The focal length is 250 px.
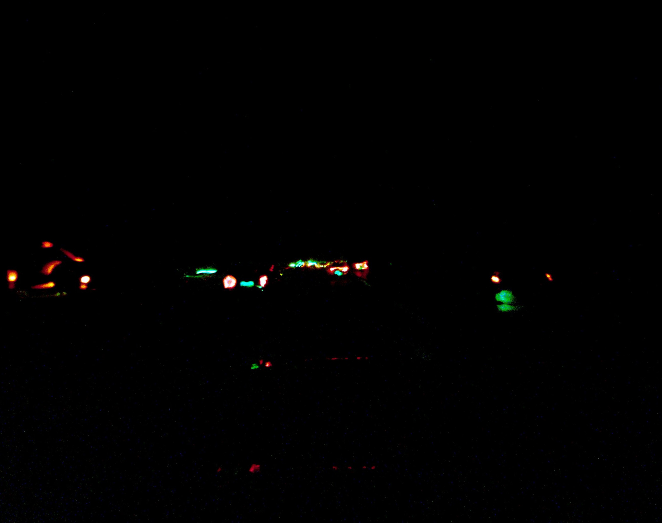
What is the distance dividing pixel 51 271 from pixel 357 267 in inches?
1328

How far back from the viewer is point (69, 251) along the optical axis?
251 inches

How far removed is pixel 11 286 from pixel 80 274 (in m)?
1.37

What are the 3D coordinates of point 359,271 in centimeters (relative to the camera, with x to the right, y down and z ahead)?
(360, 176, 3801)

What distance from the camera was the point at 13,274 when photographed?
520cm

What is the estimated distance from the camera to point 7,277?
5.13 meters

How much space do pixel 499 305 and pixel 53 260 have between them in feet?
34.0

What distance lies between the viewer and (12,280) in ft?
17.0

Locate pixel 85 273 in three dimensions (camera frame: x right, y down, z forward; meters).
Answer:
(-6.74, 0.37, 6.69)

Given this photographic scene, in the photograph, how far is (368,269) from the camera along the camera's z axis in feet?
124

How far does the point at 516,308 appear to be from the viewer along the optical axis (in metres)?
4.70

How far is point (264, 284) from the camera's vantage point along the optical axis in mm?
8348

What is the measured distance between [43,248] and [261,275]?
516 centimetres

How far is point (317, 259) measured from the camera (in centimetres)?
6117

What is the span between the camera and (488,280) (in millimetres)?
5749

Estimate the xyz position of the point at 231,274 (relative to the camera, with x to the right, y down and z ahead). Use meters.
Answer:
(-3.46, 0.49, 8.21)
